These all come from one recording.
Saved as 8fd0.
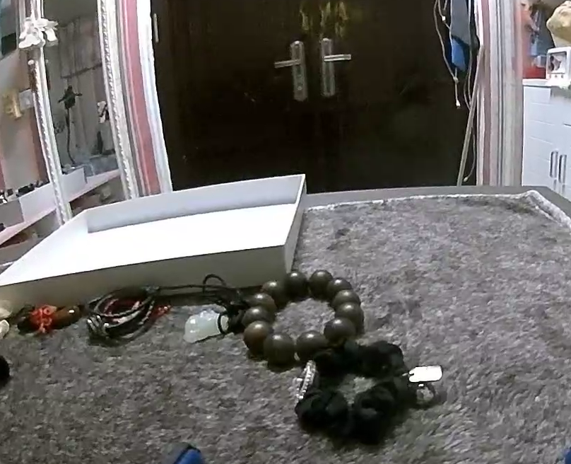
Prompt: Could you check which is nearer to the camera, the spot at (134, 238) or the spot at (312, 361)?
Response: The spot at (312, 361).

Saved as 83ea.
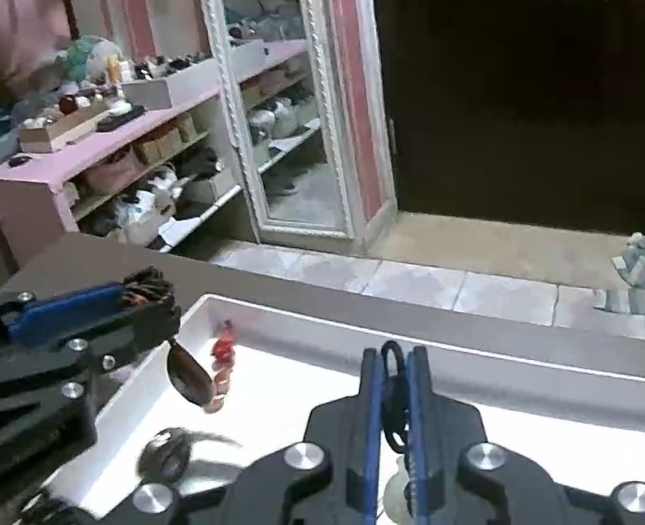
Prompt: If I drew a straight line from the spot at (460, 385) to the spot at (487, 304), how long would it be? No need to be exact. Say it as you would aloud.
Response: One hundred twenty-three centimetres.

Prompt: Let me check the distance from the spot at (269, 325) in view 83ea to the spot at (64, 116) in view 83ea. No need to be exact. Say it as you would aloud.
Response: One hundred thirty-two centimetres.

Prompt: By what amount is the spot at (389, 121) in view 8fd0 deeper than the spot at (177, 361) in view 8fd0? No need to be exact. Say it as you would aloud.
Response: One hundred sixty centimetres.

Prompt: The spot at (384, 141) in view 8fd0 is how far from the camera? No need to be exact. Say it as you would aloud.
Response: One hundred ninety centimetres.

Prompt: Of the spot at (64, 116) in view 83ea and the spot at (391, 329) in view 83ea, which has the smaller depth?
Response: The spot at (391, 329) in view 83ea.

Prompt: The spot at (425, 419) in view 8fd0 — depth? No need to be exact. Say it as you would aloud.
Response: Eighteen centimetres.

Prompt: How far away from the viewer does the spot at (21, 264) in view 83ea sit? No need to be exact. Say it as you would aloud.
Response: One hundred forty-five centimetres.

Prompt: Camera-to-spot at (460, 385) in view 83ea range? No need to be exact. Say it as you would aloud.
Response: Twenty-nine centimetres.

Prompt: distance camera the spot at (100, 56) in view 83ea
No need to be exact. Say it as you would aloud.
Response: One hundred sixty-eight centimetres.

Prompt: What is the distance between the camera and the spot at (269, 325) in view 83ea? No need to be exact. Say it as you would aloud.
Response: Thirty-four centimetres.

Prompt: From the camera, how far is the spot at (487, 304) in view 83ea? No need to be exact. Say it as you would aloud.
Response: One hundred forty-four centimetres.

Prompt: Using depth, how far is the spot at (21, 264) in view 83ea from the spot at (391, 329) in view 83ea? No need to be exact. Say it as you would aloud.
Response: One hundred fifty-four centimetres.

